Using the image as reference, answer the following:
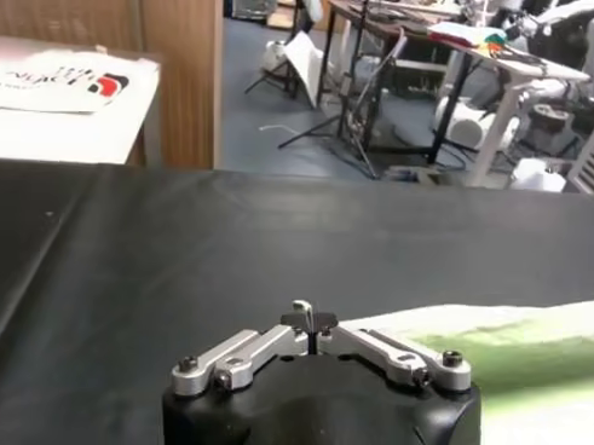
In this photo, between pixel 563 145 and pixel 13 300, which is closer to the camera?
pixel 13 300

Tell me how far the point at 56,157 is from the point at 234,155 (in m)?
1.81

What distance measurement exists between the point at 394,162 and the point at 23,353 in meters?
2.42

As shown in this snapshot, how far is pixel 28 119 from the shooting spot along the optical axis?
595 mm

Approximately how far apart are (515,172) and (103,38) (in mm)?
2032

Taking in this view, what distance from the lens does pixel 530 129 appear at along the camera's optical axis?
123.08 inches

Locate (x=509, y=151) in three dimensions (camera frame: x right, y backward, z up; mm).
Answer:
(1607, -3008, 534)

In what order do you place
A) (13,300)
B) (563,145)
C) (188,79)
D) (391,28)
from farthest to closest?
1. (563,145)
2. (391,28)
3. (188,79)
4. (13,300)

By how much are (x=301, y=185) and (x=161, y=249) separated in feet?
0.71

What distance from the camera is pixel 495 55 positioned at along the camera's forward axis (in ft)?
5.14

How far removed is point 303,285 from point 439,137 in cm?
235.8

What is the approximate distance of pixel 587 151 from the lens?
4.899ft

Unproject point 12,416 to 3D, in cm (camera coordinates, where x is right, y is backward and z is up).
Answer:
(-18.3, -25.0, -12.4)

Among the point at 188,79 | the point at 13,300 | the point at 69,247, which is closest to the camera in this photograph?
the point at 13,300

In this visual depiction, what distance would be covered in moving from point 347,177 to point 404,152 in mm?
566

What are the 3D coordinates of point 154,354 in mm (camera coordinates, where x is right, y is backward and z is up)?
(-110, -302, -101)

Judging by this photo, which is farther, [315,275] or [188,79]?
[188,79]

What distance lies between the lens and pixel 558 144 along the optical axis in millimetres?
2999

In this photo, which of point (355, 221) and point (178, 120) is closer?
point (355, 221)

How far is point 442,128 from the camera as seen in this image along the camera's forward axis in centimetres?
246.3

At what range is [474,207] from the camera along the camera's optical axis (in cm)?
56.4

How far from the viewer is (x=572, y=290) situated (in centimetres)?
44.6

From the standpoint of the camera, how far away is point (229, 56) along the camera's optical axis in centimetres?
401.4
